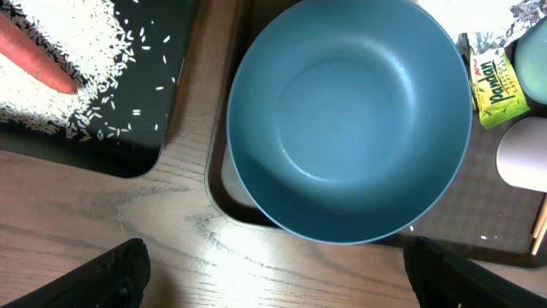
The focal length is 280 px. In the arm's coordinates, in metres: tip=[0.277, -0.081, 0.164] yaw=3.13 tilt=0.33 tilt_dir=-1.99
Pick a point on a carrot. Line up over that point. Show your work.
Carrot: at (20, 50)
Spot straight below the gripper: (252, 168)
Error right in the image ≈ -0.174 m
Error up in the image ≈ 0.091 m
Image right, in the arm's axes = (cos(yaw), sin(yaw)) = (cos(3.13), sin(3.13)) = (-1.000, 0.012)
Image up, in the arm's axes = (-sin(yaw), cos(yaw)) = (-0.012, -1.000)
Move = error right * image right + error up * image up = -0.174 * (-1.000, 0.012) + 0.091 * (-0.012, -1.000) = (0.173, -0.093) m
Goal = tip + move = (0.277, -0.081) + (0.173, -0.093) = (0.450, -0.174) m
Distance to move = sqrt(0.173^2 + (-0.093)^2) = 0.196 m
Already lined up (within 0.02 m)? 0.196 >= 0.02, so no
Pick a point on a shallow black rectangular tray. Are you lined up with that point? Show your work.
Shallow black rectangular tray: at (487, 209)
Spot straight below the gripper: (252, 168)
Error right in the image ≈ 0.260 m
Error up in the image ≈ -0.056 m
Image right, in the arm's axes = (cos(yaw), sin(yaw)) = (cos(3.13), sin(3.13)) = (-1.000, 0.012)
Image up, in the arm's axes = (-sin(yaw), cos(yaw)) = (-0.012, -1.000)
Move = error right * image right + error up * image up = 0.260 * (-1.000, 0.012) + (-0.056) * (-0.012, -1.000) = (-0.259, 0.059) m
Goal = tip + move = (0.277, -0.081) + (-0.259, 0.059) = (0.018, -0.022) m
Distance to move = sqrt((-0.259)^2 + 0.059^2) = 0.266 m
Lined up (within 0.02 m)? 0.266 >= 0.02, so no
